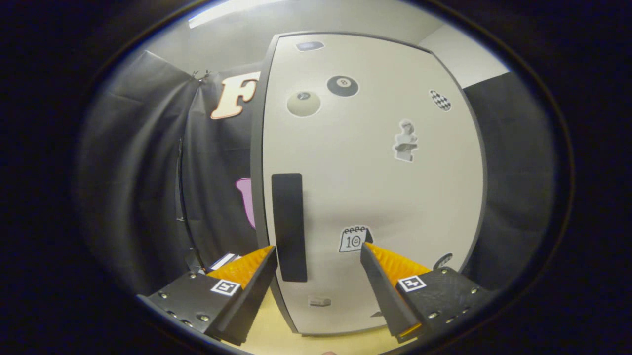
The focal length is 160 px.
Prompt: From this vantage point, how far off is the spot at 227,100?
(A) 36.1 inches
(B) 53.0 inches
(C) 24.6 inches
Response: (C) 24.6 inches

Prompt: The spot at 233,192 is how far from the camera?
(A) 41.3 inches
(B) 24.7 inches
Response: (B) 24.7 inches

Prompt: depth from camera for the spot at 196,178
(A) 23.9 inches
(B) 43.6 inches
(C) 13.1 inches
(D) 7.2 inches
Response: (A) 23.9 inches

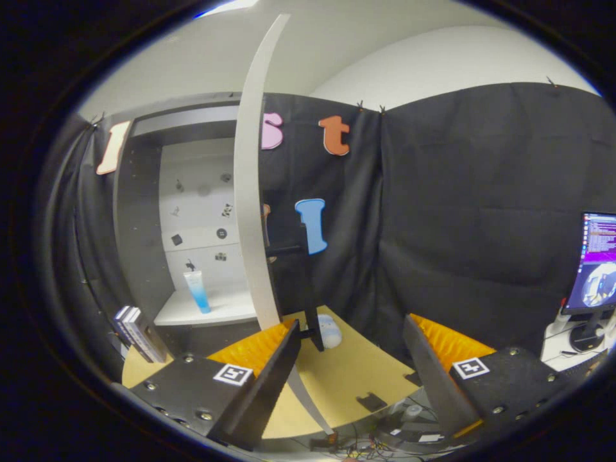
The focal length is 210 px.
Prompt: From this vantage point, how far off is the spot at 364,316?
(A) 30.2 inches
(B) 49.3 inches
Response: (B) 49.3 inches

Prompt: The cabinet shelf at 217,314 is how far from the camera?
(A) 30.7 inches
(B) 46.0 inches
(C) 20.5 inches
Response: (C) 20.5 inches

Prompt: depth from camera for the spot at 454,297
(A) 71.1 inches
(B) 45.9 inches
(C) 110.3 inches
(D) 29.6 inches
Response: (D) 29.6 inches

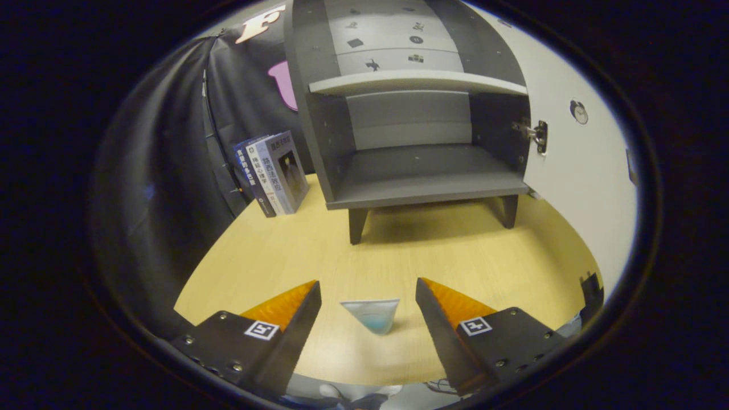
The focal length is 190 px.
Prompt: From this vantage point, how far off is the light wooden table at 433,250?
(A) 22.3 inches
(B) 4.3 inches
(C) 7.4 inches
(D) 12.9 inches
Response: (D) 12.9 inches

Prompt: The grey cabinet at 424,171 is how far from the camera?
(A) 13.5 inches
(B) 8.6 inches
(C) 21.3 inches
(D) 5.4 inches
Response: (A) 13.5 inches

Prompt: depth from camera for the spot at 379,82
(A) 14.2 inches
(B) 8.7 inches
(C) 3.2 inches
(D) 5.3 inches
Response: (B) 8.7 inches

